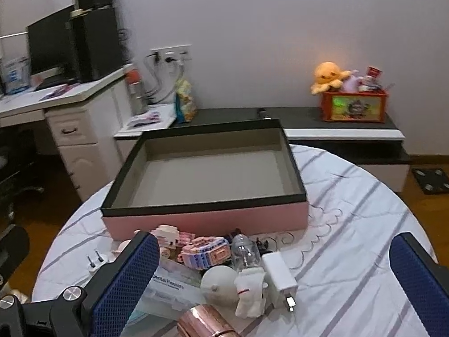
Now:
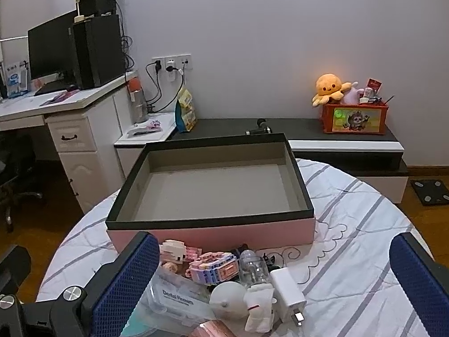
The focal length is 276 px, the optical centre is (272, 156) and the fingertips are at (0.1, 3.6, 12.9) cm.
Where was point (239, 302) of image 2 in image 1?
[229, 286]
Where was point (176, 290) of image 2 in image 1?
[167, 275]
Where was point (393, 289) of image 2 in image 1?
[389, 275]
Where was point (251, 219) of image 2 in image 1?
[244, 203]
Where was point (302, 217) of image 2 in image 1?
[295, 201]
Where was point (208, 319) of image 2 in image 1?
[199, 304]
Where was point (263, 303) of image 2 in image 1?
[253, 287]
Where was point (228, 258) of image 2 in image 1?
[219, 242]
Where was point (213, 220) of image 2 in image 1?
[207, 204]
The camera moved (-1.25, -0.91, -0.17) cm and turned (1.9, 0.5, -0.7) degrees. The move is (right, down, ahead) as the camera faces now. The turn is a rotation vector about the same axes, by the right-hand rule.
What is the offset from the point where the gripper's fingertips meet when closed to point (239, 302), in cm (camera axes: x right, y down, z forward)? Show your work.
Match in image 1: (229, 286)
Lens distortion: large, but it has little effect on this depth
Without the rotation = (229, 286) rotated by (-1.9, -0.5, 0.7) degrees = (224, 297)
Shift in x = 224 − 239 = -15 px
Pixels from centre = 224 − 272 = -48 px
Depth = (focal length × move right − pixels from centre × move ahead) / shift = (276 × (-1.25) − (-48) × (-0.17)) / (-15) = (-345 − 8.16) / (-15) = -353.16 / (-15) = 23.5 cm
Right of the camera ≈ -3.2 cm
Down from the camera ≈ 13.8 cm
Offset = (right, down, depth) − fingertips = (-3.2, 13.8, 23.5) − (0.1, 3.6, 12.9) = (-3.3, 10.2, 10.6) cm
Between the fingers? no
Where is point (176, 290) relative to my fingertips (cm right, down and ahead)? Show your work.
Match in image 1: (167, 275)
Lens distortion: large, but it has little effect on this depth
Without the rotation = (167, 275) rotated by (-1.9, -0.5, 0.7) degrees = (161, 285)
Shift in x = 161 − 176 = -15 px
Pixels from centre = 161 − 272 = -111 px
Depth = (focal length × move right − pixels from centre × move ahead) / shift = (276 × (-1.25) − (-111) × (-0.17)) / (-15) = (-345 − 18.87) / (-15) = -363.87 / (-15) = 24.3 cm
Right of the camera ≈ -9.8 cm
Down from the camera ≈ 13.5 cm
Offset = (right, down, depth) − fingertips = (-9.8, 13.5, 24.3) − (0.1, 3.6, 12.9) = (-9.9, 9.9, 11.4) cm
Between the fingers? no
